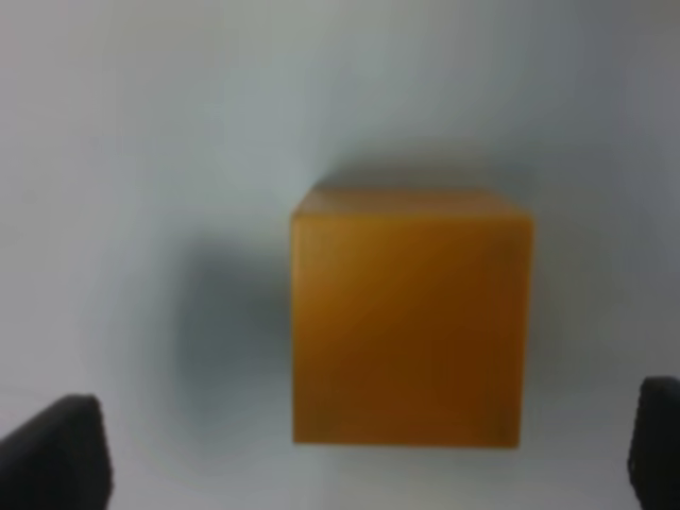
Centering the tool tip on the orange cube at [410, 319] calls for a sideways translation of 0.009 m right.
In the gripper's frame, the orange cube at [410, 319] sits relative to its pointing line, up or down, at 0.023 m up.
